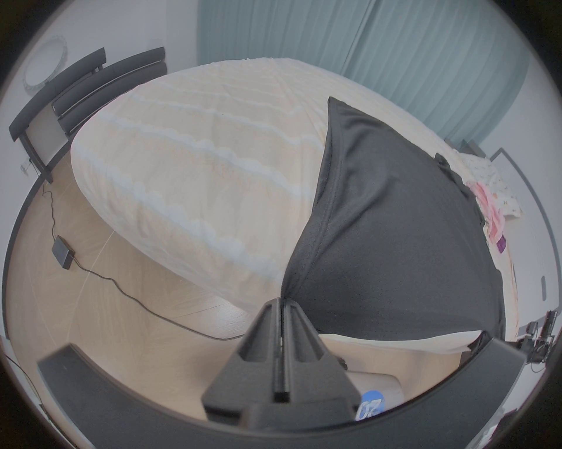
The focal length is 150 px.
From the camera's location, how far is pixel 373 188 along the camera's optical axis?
0.545 feet

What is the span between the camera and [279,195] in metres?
0.133

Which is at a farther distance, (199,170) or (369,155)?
(369,155)

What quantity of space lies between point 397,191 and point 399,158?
9.4 centimetres

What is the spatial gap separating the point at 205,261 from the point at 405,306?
0.674 feet

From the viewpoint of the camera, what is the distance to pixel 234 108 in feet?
0.646

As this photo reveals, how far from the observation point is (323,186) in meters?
0.146

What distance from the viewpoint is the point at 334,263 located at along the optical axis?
124 mm

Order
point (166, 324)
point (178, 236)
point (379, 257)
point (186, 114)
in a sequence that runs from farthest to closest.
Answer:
point (166, 324)
point (186, 114)
point (379, 257)
point (178, 236)

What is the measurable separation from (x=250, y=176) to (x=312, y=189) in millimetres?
60

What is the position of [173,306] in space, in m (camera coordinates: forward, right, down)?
(0.384, -0.340, 0.262)

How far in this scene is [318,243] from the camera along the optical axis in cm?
12.1

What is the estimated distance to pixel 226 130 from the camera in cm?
16.1

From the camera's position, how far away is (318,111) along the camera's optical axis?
0.243 metres

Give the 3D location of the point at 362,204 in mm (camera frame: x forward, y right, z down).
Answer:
(150, 88, -21)

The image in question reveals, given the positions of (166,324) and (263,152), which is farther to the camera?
(166,324)

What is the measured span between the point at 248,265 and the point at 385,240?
14.6 centimetres

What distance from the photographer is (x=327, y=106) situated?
10.64 inches

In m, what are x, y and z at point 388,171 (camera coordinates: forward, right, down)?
(0.192, 0.163, -0.080)

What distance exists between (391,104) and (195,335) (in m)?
1.503

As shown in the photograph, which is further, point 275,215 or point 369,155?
point 369,155

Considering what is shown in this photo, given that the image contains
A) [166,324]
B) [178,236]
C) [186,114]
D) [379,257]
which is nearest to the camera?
[178,236]

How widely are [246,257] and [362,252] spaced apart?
0.107 metres
